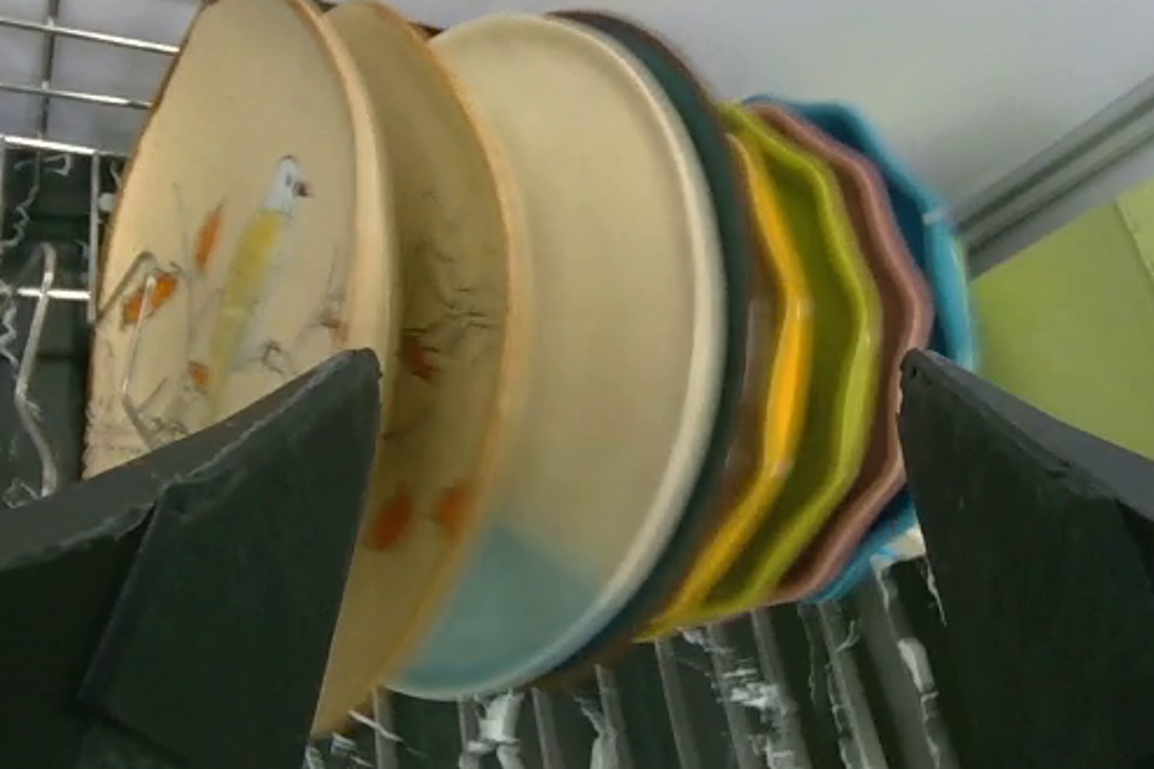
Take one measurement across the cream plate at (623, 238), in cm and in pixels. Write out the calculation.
Real size ≈ 17.5 cm
Edges: (550, 665), (587, 30)
Apparent size = √((587 - 550)² + (665 - 30)²) = 636 px
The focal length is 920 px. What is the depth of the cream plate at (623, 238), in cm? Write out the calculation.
Distance = focal length × real size / apparent size = 920 × 17.5 / 636 = 25.3 cm
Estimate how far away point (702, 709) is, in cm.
39.8
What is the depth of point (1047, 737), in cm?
9.5
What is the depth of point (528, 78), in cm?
27.7
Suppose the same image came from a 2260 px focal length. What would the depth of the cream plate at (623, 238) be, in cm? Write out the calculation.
Distance = focal length × real size / apparent size = 2260 × 17.5 / 636 = 62.2 cm
